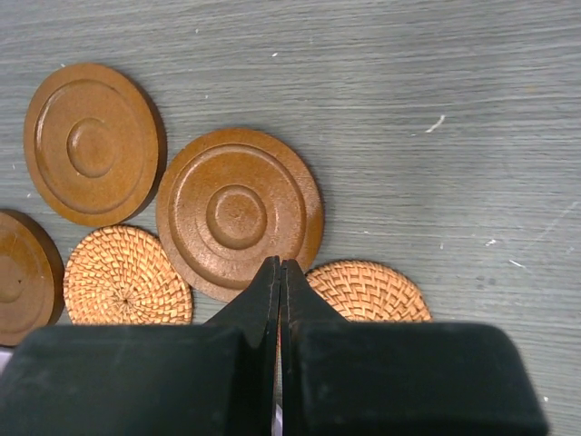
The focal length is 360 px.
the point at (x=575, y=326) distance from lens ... 19.3 centimeters
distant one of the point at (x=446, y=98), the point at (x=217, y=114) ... the point at (x=217, y=114)
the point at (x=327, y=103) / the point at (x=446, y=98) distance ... 6.5 centimeters
